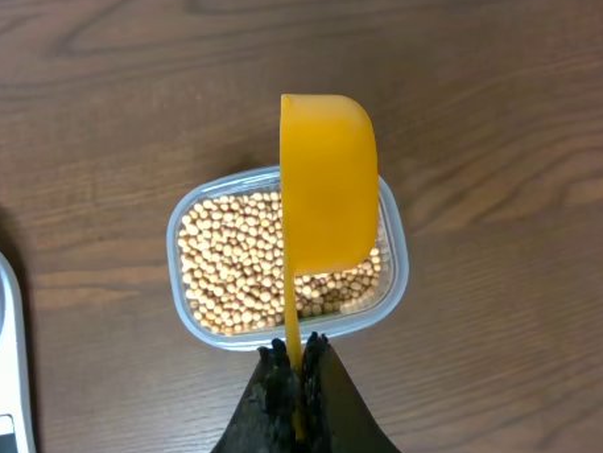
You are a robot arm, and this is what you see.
How far off is the tub at x=397, y=279 from whoever took this picture? (Unit: millimetres) Digits only.
Answer:
283
So how far away from us is the surface at x=119, y=81 in this picture? (Unit: millimetres) Digits only.
Answer:
392
depth from camera for the scoop at x=327, y=185
(Unit: millimetres) Digits only.
Answer:
106
In this picture, how far from the camera is the surface at x=8, y=79? (Unit: millimetres) Digits only.
Answer:
396
Could you estimate how far the beans at x=238, y=263 is from the camera? (Unit: millimetres) Digits only.
Answer:
297
What is the Euclidean distance between the scoop at x=327, y=185 and the surface at x=598, y=234? (Unit: millimetres) Digits only.
Answer:
346
